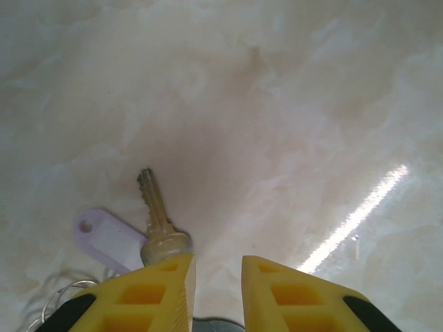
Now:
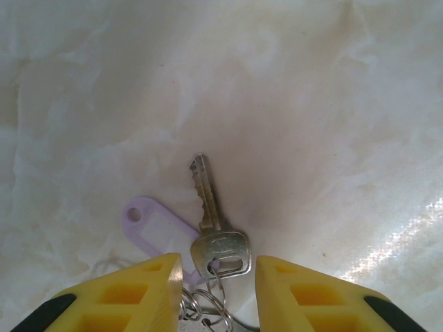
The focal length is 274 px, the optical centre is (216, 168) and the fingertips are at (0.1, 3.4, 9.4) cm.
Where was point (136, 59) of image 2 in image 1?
[85, 86]
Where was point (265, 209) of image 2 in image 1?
[203, 211]
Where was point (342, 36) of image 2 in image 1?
[253, 72]
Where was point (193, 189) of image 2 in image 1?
[140, 198]
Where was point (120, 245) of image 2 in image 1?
[72, 257]
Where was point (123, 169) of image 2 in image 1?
[74, 185]
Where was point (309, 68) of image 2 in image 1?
[231, 96]
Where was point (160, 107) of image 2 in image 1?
[108, 128]
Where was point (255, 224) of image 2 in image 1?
[195, 225]
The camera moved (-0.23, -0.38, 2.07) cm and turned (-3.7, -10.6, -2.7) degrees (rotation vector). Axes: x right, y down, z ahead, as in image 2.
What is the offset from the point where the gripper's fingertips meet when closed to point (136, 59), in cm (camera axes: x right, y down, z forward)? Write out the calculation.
Same point in image 1: (85, 86)
Lens distortion: small
With the camera's turn undone = (85, 86) rotated by (3.7, 10.6, 2.7) degrees = (145, 68)
Shift in x = 145 - 136 = 9 px, too small to triangulate
Estimated depth: about 10.7 cm
Right of the camera = (x - centre x) * depth / focal length = (136 - 216) * 10.7 / 274 = -3.1 cm
Down from the camera = (y - centre y) * depth / focal length = (59 - 168) * 10.7 / 274 = -4.3 cm
From the fingertips = (right, down, depth) - fingertips = (-3.1, -4.3, 10.7) - (0.1, 3.4, 9.4) = (-3.2, -7.7, 1.3) cm
Between the fingers? no
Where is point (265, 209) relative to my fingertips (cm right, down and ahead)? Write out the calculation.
Same point in image 1: (203, 211)
Lens distortion: small
With the camera's turn undone = (203, 211) rotated by (3.7, 10.6, 2.7) degrees = (252, 194)
Shift in y = 194 - 209 = -15 px
Pixels from centre = 194 - 168 = 26 px
Depth = (focal length * move down - pixels from centre * move ahead) / shift = (274 * (-0.38) - 26 * 2.07) / (-15) = (-104.12 - 53.82) / (-15) = -157.94 / (-15) = 10.5 cm
Right of the camera = (x - centre x) * depth / focal length = (265 - 216) * 10.5 / 274 = 1.9 cm
Down from the camera = (y - centre y) * depth / focal length = (209 - 168) * 10.5 / 274 = 1.6 cm
From the fingertips = (right, down, depth) - fingertips = (1.9, 1.6, 10.5) - (0.1, 3.4, 9.4) = (1.8, -1.8, 1.1) cm
Between the fingers? no
